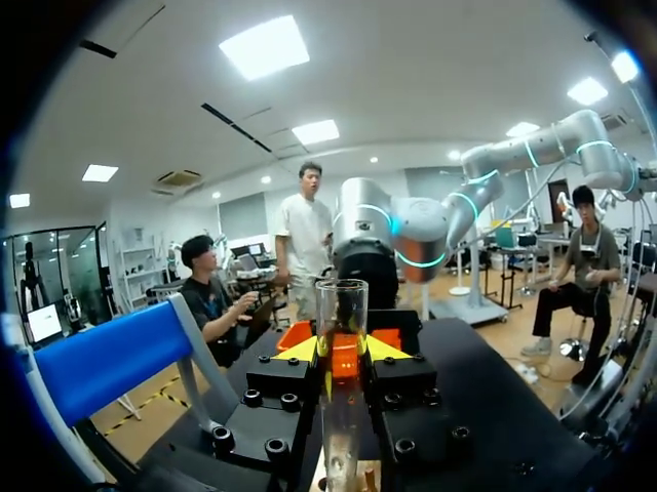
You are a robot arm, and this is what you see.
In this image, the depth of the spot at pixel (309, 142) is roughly 316.5 cm.
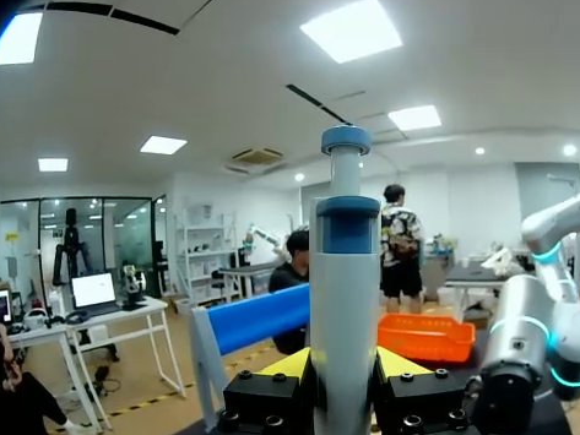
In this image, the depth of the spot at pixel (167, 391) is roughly 159.3 cm.
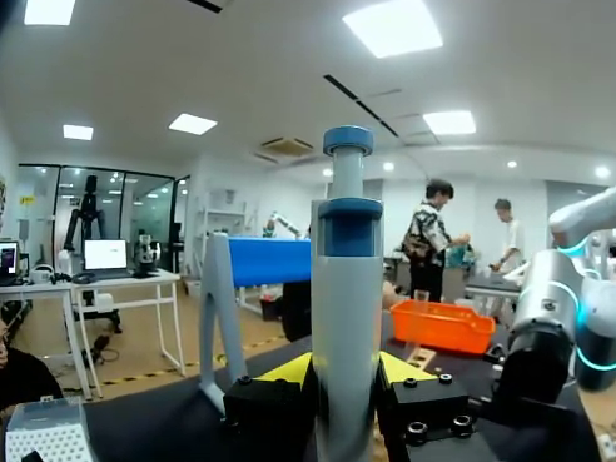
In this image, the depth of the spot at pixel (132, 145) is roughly 405.1 cm.
